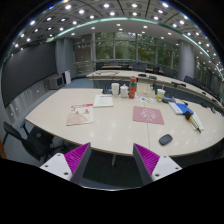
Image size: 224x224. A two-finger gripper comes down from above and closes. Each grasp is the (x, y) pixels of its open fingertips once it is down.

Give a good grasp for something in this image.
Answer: [[162, 135], [168, 144]]

